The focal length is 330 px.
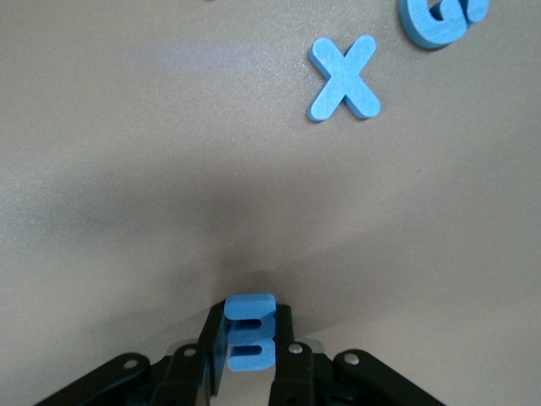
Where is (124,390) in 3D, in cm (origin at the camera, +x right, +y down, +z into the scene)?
(-4.6, 5.8, 10.0)

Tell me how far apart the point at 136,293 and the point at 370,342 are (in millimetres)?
116

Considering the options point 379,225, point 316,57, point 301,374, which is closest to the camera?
point 301,374

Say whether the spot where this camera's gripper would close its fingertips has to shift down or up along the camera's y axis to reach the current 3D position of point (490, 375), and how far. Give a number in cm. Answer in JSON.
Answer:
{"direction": "down", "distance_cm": 3.1}

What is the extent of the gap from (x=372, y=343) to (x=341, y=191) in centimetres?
8.0

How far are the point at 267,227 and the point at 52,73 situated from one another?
0.352ft

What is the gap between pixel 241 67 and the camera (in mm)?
133

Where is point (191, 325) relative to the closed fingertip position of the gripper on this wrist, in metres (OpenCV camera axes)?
(-0.028, -0.002, -0.009)

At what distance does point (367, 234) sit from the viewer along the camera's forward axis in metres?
0.15

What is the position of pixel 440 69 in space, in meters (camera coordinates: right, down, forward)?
(0.071, -0.057, 0.137)

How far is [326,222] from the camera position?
0.486 feet

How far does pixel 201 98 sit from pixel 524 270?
6.78 inches

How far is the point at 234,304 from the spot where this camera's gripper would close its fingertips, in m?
0.02

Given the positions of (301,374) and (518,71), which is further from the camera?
(518,71)

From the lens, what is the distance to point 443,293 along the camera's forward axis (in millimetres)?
159

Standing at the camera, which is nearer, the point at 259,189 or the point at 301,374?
the point at 301,374

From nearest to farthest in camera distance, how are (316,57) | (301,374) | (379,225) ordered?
1. (301,374)
2. (316,57)
3. (379,225)

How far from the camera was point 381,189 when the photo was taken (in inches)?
5.78

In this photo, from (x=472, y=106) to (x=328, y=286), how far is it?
10.3 cm

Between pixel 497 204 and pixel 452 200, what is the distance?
0.02m

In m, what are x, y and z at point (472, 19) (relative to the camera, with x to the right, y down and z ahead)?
(0.079, -0.073, 0.127)

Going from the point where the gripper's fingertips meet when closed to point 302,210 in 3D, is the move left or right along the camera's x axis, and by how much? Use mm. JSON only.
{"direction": "right", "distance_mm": 24}

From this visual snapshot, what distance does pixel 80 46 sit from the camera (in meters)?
0.13

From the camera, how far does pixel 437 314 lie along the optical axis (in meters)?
0.16

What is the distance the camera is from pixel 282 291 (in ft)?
0.51

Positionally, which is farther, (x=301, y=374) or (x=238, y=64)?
(x=238, y=64)

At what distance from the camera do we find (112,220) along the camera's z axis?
142 millimetres
